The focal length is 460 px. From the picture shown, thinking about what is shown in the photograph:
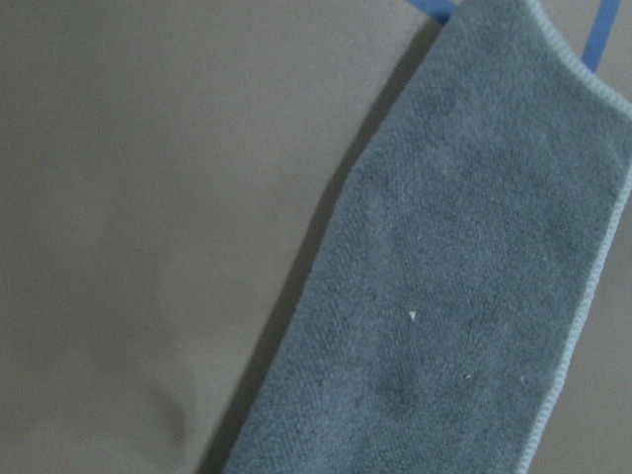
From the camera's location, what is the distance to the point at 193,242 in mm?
157

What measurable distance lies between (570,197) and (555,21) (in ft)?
0.250

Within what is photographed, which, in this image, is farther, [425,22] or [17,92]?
[425,22]

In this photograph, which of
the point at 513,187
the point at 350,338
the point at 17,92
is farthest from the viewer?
the point at 513,187

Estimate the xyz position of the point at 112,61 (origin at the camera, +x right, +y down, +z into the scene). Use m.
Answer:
(-0.066, -0.057, 0.148)

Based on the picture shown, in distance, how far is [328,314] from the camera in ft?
0.550

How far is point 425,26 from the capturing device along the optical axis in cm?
17.8

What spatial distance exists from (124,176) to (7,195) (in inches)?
1.36

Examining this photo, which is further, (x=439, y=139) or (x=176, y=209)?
(x=439, y=139)

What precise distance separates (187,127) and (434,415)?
0.144 m

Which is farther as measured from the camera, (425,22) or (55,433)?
(425,22)

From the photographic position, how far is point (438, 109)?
178 millimetres

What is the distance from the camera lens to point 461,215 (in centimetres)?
18.5

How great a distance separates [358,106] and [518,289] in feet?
0.335

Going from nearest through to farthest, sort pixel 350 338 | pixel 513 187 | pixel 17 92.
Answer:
pixel 17 92
pixel 350 338
pixel 513 187

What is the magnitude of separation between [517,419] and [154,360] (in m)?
0.152

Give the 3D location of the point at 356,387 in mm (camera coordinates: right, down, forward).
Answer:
(15, 56, 172)

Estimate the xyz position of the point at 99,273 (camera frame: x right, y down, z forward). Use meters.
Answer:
(-0.071, 0.011, 0.149)

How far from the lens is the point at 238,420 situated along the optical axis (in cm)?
16.4

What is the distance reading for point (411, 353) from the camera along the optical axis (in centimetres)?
18.0

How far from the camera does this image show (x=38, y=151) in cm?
14.3

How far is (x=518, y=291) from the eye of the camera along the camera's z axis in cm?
19.4

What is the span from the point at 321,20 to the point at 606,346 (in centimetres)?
19.1
